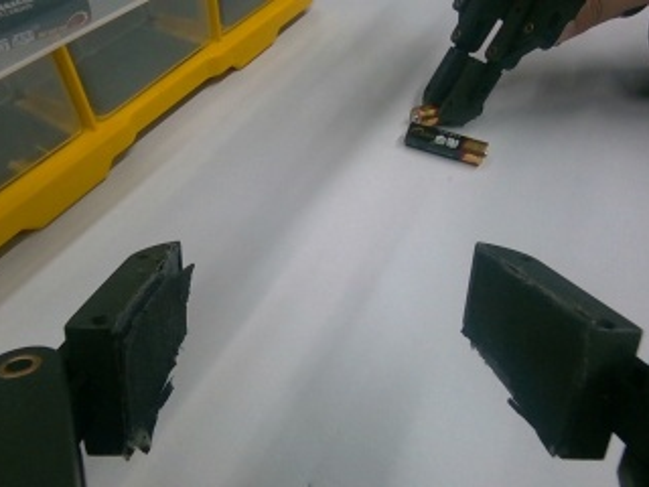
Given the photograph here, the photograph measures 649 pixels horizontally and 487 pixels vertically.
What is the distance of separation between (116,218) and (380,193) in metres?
0.15

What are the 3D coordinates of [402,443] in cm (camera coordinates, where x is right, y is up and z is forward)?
(3.0, -7.8, 17.4)

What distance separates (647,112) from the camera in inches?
12.91

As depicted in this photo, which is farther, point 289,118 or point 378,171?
point 289,118

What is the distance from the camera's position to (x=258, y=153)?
278 millimetres

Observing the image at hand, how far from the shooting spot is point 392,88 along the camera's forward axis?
1.089ft

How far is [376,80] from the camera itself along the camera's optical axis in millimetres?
339

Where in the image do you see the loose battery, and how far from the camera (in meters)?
(449, 143), 0.277 meters

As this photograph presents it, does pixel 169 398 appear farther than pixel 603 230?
No

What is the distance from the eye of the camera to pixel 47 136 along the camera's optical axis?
0.724ft

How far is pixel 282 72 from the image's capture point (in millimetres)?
341

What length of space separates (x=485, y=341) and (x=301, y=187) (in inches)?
7.05

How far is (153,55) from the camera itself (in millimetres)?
263

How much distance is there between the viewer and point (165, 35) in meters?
0.27

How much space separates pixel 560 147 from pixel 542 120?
28 mm

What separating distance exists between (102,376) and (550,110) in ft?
1.12

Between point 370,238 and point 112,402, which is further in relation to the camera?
point 370,238

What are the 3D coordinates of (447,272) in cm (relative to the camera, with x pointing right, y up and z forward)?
(6.1, -1.5, 22.8)
